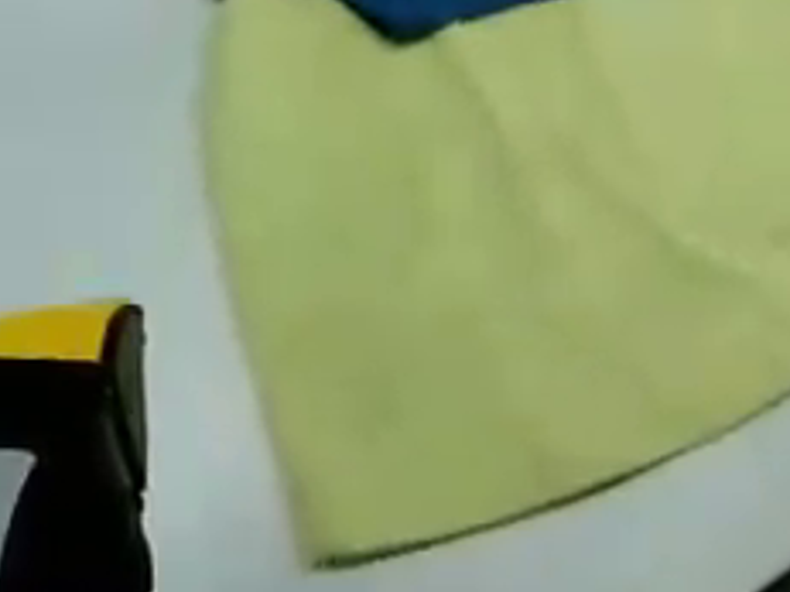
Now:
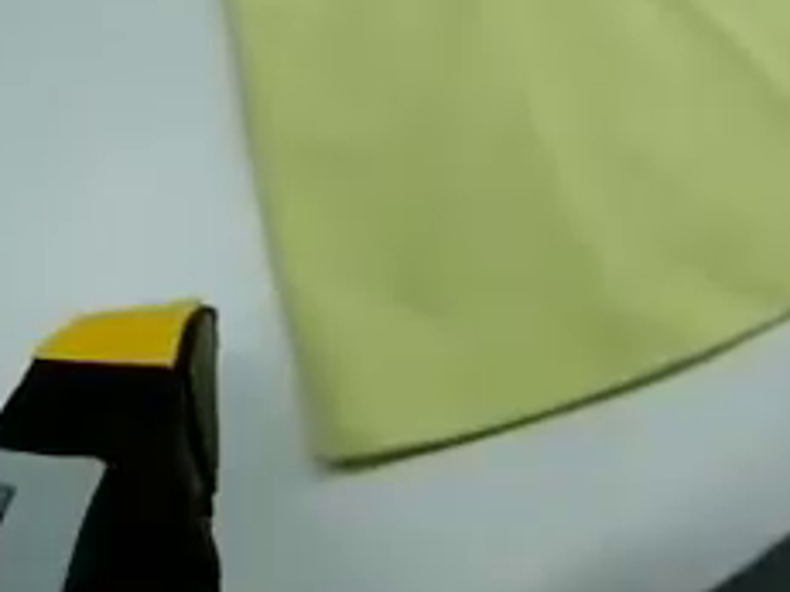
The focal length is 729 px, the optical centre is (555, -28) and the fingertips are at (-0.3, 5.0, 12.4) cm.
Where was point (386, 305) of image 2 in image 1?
[359, 442]
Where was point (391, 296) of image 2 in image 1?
[363, 434]
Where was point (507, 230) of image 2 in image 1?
[459, 385]
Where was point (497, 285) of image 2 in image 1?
[452, 426]
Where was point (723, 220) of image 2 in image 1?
[649, 364]
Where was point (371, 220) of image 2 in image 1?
[341, 384]
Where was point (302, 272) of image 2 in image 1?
[289, 425]
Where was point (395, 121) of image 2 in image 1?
[357, 309]
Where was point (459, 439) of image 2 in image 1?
[431, 541]
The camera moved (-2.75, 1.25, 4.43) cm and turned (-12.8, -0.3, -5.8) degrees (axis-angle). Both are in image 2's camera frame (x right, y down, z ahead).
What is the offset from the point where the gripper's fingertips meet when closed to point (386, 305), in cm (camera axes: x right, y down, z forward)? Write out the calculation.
Same point in image 1: (359, 442)
Lens distortion: too large to triangulate
Estimated depth ≈ 14.5 cm
Right of the camera ≈ -3.7 cm
Down from the camera ≈ 7.3 cm
Offset = (right, down, depth) - fingertips = (-3.7, 7.3, 14.5) - (-0.3, 5.0, 12.4) = (-3.4, 2.3, 2.1) cm
Between the fingers? no
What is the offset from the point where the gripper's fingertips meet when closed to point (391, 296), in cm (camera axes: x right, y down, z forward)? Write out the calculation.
Same point in image 1: (363, 434)
Lens distortion: too large to triangulate
Estimated depth ≈ 14.7 cm
Right of the camera ≈ -3.6 cm
Down from the camera ≈ 7.2 cm
Offset = (right, down, depth) - fingertips = (-3.6, 7.2, 14.7) - (-0.3, 5.0, 12.4) = (-3.3, 2.2, 2.3) cm
Between the fingers? no
